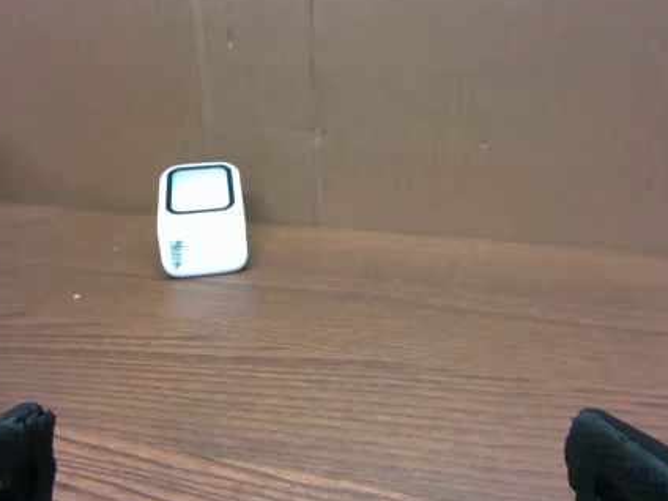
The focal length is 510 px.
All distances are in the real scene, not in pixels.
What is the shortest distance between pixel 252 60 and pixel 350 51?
11.6 cm

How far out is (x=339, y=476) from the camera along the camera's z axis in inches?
12.21

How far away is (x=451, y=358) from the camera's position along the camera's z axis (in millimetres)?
413

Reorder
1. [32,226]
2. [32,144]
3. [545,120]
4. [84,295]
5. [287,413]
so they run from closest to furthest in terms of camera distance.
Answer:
[287,413], [84,295], [545,120], [32,226], [32,144]

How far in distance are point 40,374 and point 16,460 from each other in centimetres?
36.7

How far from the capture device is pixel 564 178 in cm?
56.7

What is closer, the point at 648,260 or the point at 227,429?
the point at 227,429

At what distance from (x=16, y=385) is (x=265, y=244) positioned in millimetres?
298

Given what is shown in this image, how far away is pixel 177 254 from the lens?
520 mm

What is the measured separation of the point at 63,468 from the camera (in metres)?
0.314

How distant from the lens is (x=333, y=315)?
469 millimetres

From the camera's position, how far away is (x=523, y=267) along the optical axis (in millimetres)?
552

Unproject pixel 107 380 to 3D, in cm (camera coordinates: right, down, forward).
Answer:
(-17.4, 10.0, 38.9)

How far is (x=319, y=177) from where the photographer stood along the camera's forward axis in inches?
24.85

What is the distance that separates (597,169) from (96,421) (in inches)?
21.07

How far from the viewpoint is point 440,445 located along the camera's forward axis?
13.06 inches

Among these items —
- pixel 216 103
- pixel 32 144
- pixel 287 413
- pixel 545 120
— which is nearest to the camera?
pixel 287 413

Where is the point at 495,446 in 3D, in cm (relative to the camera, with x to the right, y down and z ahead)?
(10.3, 12.6, 33.0)

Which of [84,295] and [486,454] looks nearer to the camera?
[486,454]

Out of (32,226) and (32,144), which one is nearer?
(32,226)

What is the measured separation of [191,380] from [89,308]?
0.163m

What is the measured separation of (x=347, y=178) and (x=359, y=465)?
377 mm

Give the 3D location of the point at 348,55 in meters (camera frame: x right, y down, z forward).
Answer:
(0.016, -0.216, 0.564)
